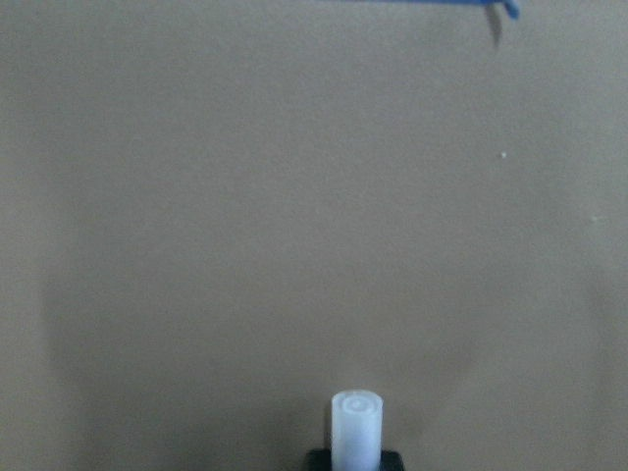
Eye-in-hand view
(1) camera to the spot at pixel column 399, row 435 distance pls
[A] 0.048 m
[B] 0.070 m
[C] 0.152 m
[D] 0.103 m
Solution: [C] 0.152 m
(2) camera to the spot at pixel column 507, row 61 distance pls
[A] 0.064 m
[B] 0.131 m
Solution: [B] 0.131 m
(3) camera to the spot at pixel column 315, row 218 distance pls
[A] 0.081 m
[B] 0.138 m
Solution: [B] 0.138 m
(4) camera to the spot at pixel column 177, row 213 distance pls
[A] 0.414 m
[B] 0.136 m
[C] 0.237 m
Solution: [B] 0.136 m
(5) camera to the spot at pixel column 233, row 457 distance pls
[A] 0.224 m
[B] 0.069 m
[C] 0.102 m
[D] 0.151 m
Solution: [D] 0.151 m
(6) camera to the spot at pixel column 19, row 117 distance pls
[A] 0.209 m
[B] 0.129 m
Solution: [B] 0.129 m
